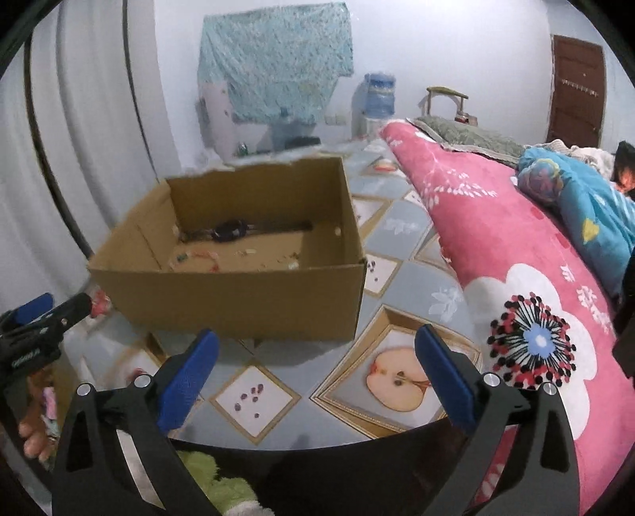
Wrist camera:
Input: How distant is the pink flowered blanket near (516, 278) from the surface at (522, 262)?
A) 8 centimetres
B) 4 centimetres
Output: B)
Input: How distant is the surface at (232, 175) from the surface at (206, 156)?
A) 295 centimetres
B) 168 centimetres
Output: B)
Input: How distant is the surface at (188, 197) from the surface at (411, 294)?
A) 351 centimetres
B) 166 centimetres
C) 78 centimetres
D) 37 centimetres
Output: D)
